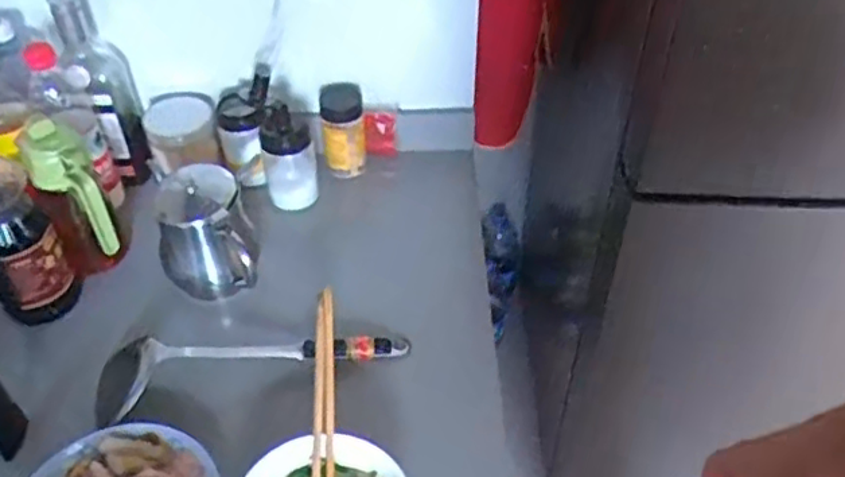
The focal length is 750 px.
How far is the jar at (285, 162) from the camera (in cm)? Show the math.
Edges: (278, 100), (299, 210)
True span ≈ 13.5 cm
Span in the image = √((299 - 278)² + (210 - 100)²) = 112 px
Distance from the camera = focal length · true span / span in the image = 750 · 13.5 / 112 = 90.4 cm
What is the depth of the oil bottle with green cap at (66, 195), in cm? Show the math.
Edges: (34, 115), (112, 268)
True span ≈ 18.3 cm
Span in the image = √((112 - 34)² + (268 - 115)²) = 172 px
Distance from the camera = focal length · true span / span in the image = 750 · 18.3 / 172 = 79.8 cm
